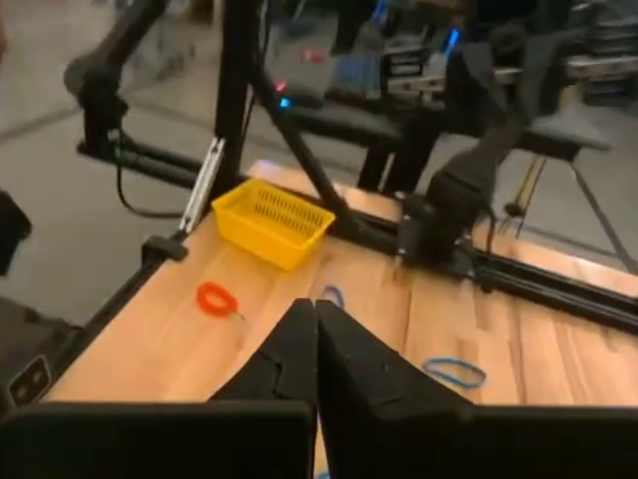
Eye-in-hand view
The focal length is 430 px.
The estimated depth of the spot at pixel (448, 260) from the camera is 26.9 inches.
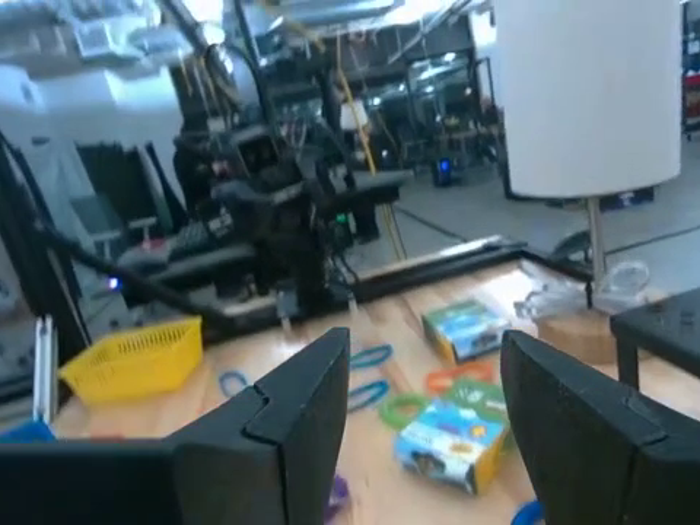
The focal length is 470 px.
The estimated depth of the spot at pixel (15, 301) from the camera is 29.2 inches.
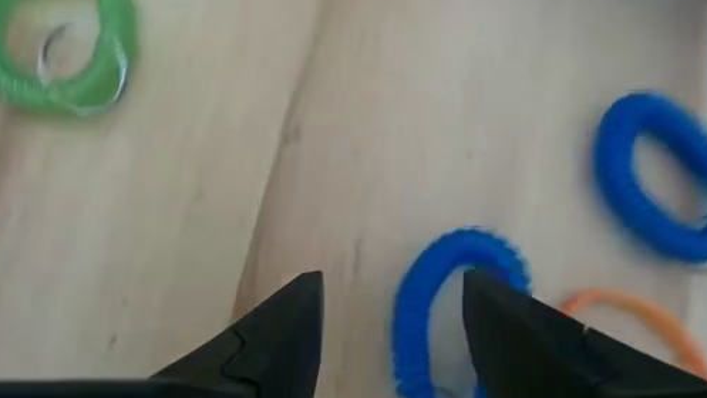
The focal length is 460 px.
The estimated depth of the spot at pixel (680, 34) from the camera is 6.5 inches.
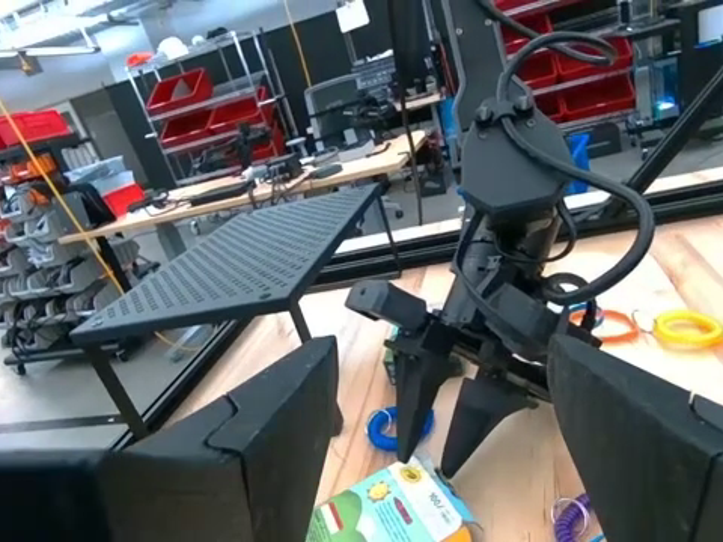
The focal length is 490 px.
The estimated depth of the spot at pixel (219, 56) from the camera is 161.6 inches.
